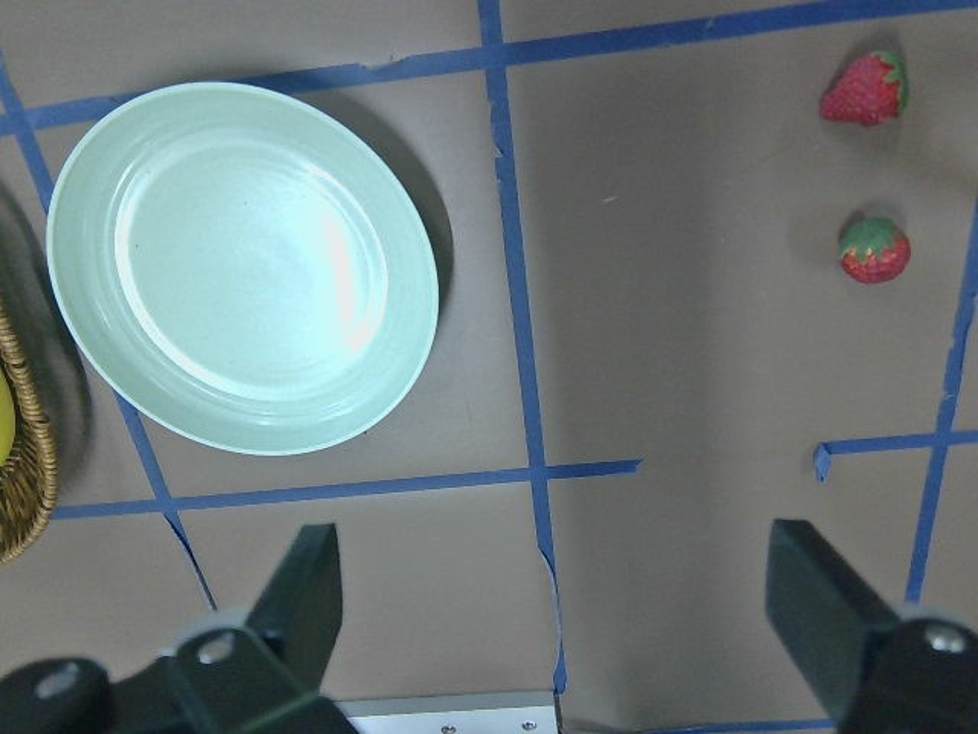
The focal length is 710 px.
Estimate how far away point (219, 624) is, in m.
0.487
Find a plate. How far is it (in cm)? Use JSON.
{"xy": [242, 263], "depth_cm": 37.3}
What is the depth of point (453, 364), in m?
0.403
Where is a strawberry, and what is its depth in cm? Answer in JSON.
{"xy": [871, 90], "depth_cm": 30.9}
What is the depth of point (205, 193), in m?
0.357
